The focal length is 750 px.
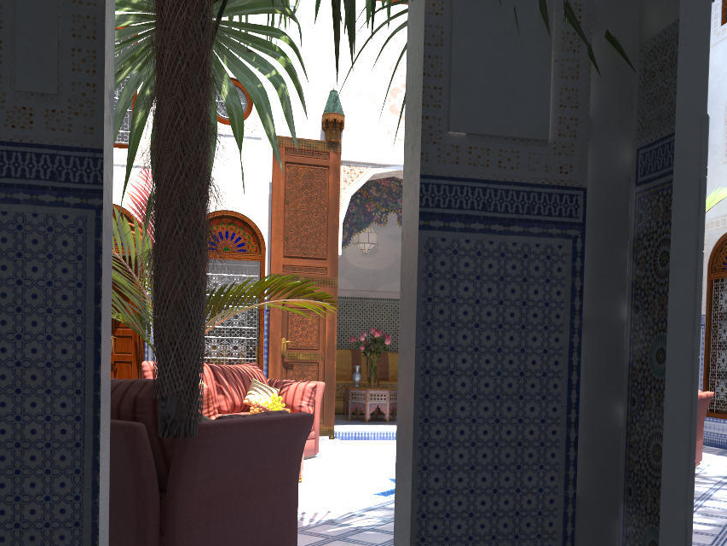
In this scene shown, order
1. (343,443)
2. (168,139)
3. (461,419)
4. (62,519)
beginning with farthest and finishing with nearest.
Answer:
(343,443), (168,139), (461,419), (62,519)

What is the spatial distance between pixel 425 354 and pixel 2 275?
0.94 metres

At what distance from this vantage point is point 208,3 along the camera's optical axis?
7.07 feet

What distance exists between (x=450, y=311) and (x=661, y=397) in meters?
0.54

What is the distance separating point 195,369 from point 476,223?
0.86m

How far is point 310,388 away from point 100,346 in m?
3.72

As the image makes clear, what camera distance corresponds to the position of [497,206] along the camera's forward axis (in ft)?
6.06

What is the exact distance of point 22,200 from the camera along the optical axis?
1632 millimetres

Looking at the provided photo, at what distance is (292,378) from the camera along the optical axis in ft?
20.4

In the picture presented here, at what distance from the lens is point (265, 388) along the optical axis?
5300 mm

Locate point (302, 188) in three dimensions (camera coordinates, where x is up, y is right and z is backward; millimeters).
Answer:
(685, -509, -6384)

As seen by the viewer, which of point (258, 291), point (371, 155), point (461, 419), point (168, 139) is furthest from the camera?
point (371, 155)

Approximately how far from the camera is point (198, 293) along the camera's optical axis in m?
2.06

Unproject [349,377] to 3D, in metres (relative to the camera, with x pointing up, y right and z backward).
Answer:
(-1.19, -0.17, -8.43)

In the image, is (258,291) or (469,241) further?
(258,291)

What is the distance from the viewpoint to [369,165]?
6605 mm

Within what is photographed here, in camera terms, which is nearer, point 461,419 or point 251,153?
point 461,419

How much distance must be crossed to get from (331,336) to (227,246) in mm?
1141

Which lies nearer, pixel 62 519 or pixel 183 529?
pixel 62 519

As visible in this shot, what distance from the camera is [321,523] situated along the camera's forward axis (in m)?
3.23

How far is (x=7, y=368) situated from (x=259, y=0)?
175cm

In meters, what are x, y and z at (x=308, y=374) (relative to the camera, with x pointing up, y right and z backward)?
(-0.86, -0.47, -6.25)

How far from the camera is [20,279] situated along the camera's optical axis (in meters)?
1.61
